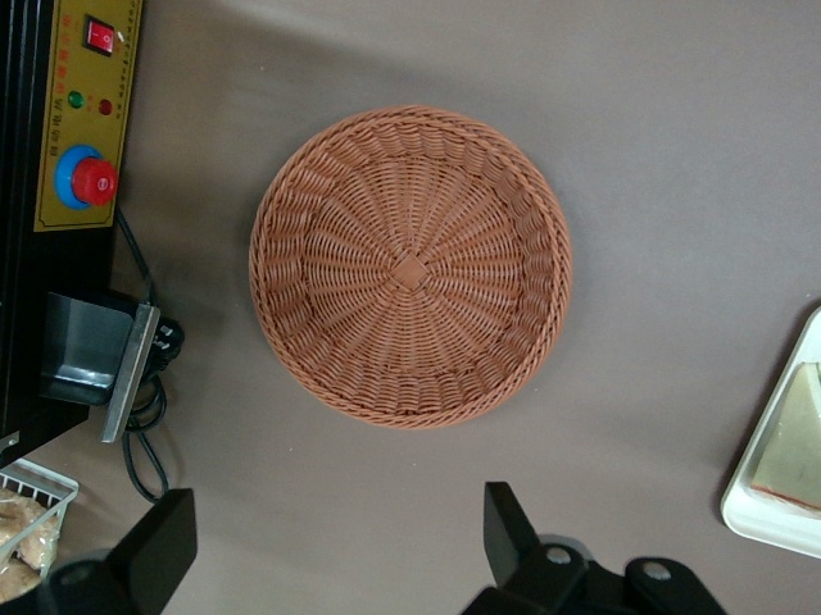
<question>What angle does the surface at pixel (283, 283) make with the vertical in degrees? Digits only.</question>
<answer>35</answer>
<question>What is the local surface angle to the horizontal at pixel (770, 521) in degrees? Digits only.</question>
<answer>2</answer>
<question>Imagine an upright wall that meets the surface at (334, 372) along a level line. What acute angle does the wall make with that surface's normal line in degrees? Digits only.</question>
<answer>53</answer>
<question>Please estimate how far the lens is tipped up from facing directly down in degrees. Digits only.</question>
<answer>14</answer>
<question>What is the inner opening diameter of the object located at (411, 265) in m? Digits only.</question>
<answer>0.276</answer>
